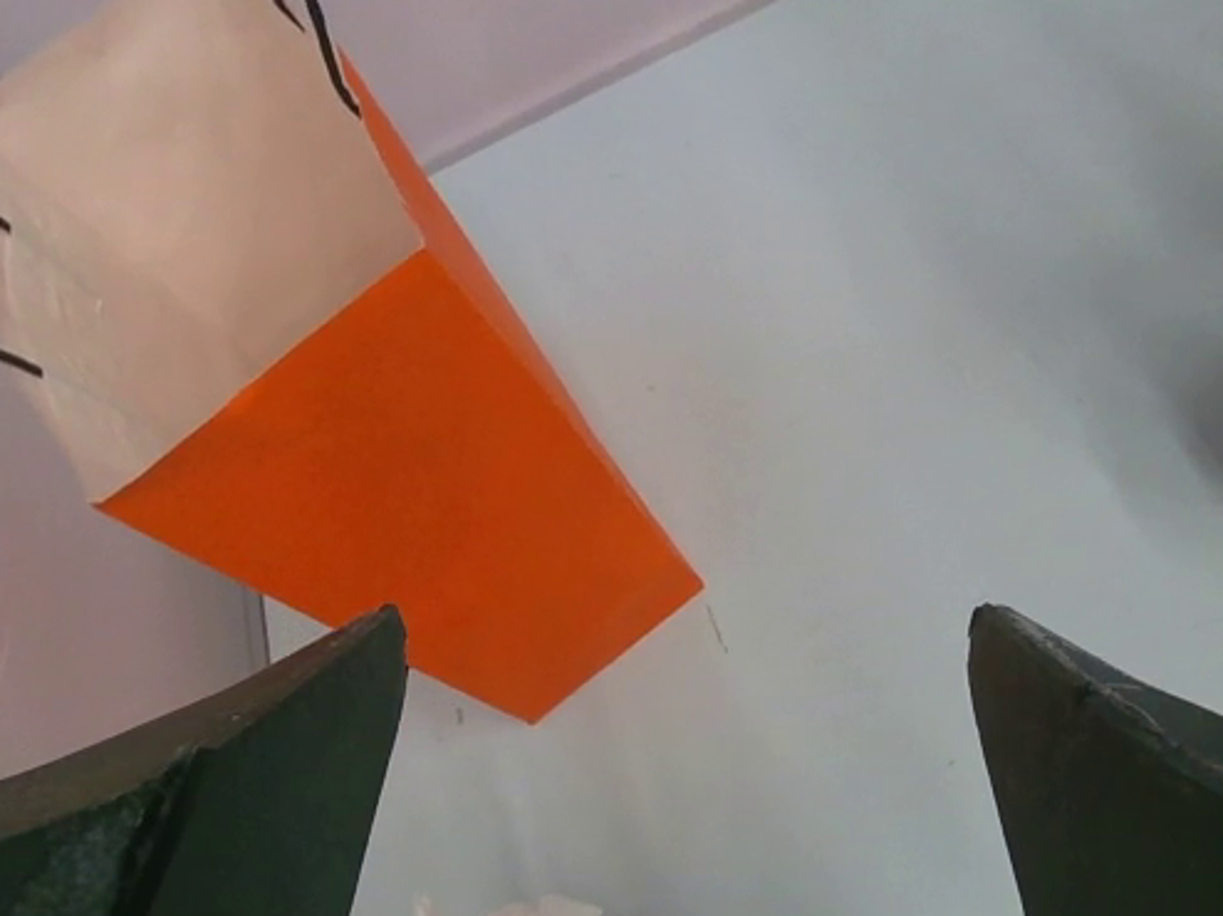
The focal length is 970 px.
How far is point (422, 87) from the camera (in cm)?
63.5
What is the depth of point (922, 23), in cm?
57.6
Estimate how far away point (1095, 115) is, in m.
0.516
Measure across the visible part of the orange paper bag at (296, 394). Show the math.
Physical size: about 31.9 cm
Edges: (58, 41), (511, 712)
Apparent size = sqrt((511 - 58)^2 + (712 - 41)^2) = 810 px
